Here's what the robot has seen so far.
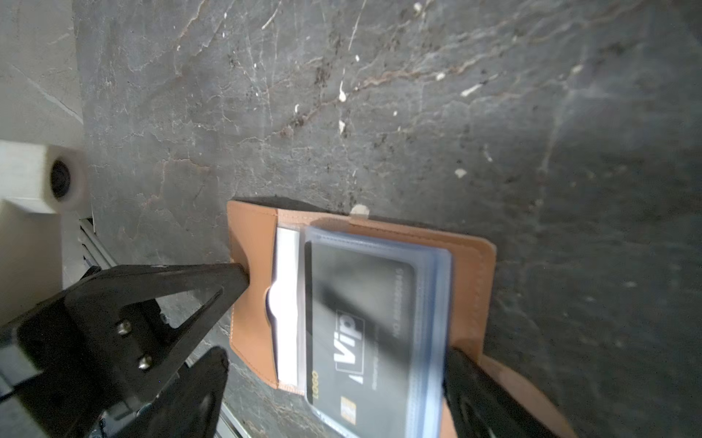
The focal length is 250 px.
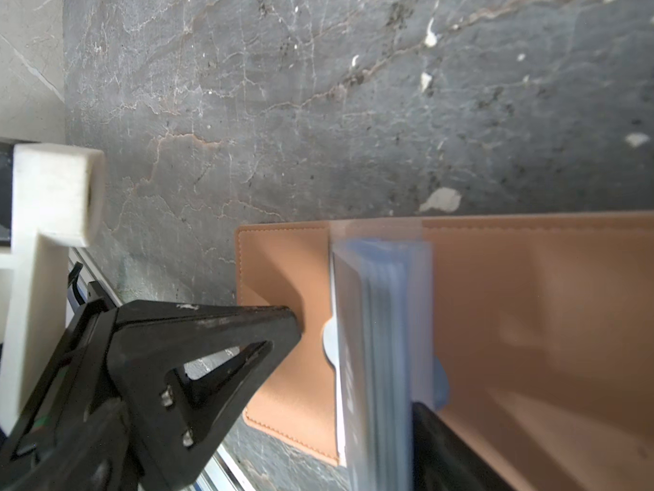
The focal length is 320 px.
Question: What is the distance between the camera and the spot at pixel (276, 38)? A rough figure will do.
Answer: 15 cm

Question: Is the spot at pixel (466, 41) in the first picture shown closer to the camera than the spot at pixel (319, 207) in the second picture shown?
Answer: yes

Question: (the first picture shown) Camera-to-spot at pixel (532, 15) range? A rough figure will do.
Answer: 7 cm

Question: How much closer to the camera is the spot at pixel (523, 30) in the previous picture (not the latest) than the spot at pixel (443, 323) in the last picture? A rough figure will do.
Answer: 4 cm

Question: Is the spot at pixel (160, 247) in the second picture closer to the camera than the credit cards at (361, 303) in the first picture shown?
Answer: no

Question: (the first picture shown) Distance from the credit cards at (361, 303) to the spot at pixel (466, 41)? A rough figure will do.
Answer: 10 cm

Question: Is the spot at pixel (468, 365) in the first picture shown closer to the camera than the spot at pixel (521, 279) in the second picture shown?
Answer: yes

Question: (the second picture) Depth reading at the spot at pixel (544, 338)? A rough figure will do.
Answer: 11 cm

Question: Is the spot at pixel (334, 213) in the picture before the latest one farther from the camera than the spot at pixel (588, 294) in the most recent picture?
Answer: yes

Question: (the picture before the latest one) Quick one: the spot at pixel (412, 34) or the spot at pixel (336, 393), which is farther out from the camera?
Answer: the spot at pixel (336, 393)

